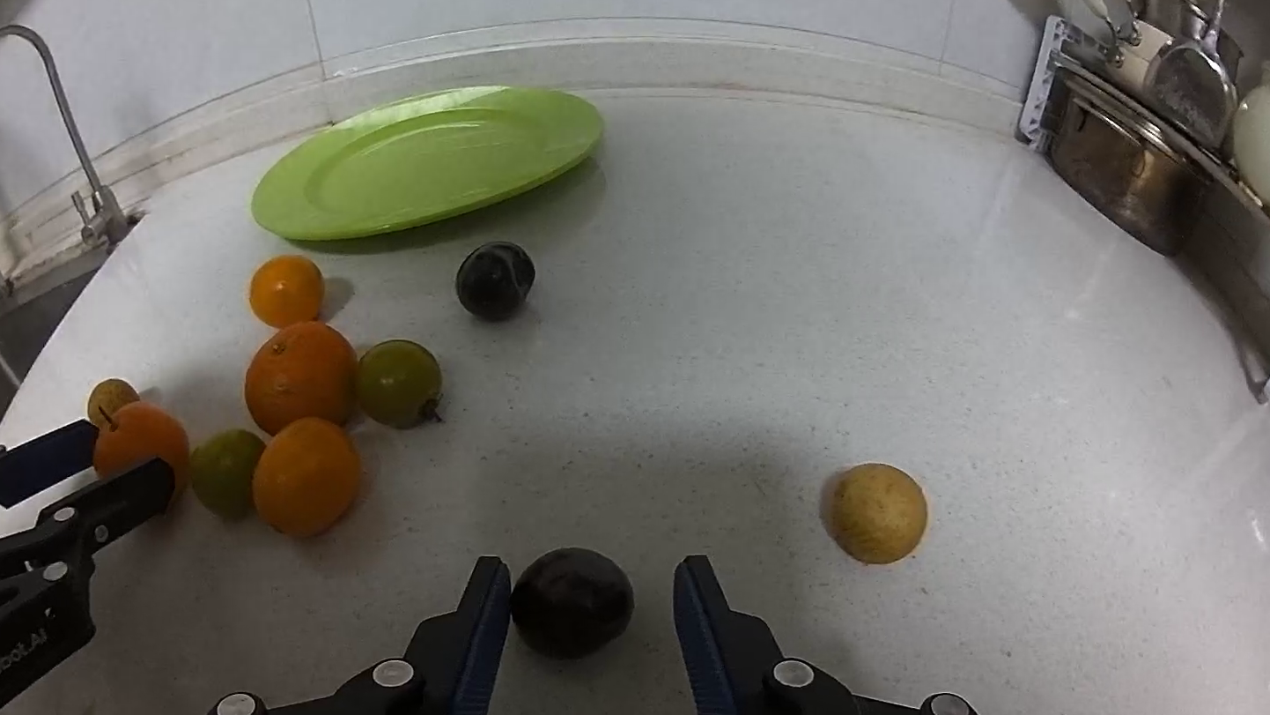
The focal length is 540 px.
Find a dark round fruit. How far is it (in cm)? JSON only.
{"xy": [573, 599], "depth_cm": 11.2}
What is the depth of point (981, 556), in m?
0.133
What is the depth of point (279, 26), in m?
0.308
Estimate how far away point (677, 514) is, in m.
0.150
